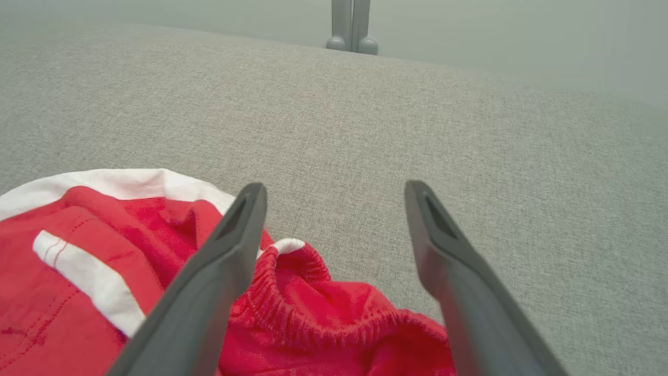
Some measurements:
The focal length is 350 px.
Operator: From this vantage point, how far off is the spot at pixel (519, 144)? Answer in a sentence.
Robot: I'd say 28.0 cm.
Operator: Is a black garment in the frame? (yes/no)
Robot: no
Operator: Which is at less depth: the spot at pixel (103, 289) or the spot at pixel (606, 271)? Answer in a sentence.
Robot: The spot at pixel (103, 289) sits closer.
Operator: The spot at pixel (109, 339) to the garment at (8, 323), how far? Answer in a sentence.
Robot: It's about 6.0 cm.
